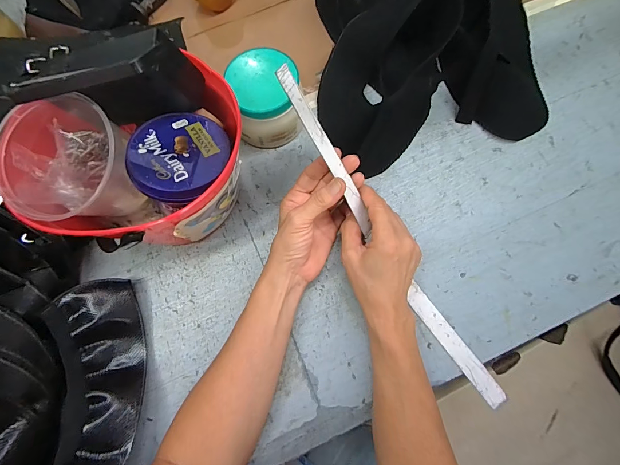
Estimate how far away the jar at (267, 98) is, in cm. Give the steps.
Edge pixels: (262, 47), (262, 149)
Actual size: about 13.5 cm
Size in the image = 149 - 47 = 102 px
Focal length: about 320 px
Depth = focal length * actual size / size in the image = 320 * 13.5 / 102 = 42.4 cm
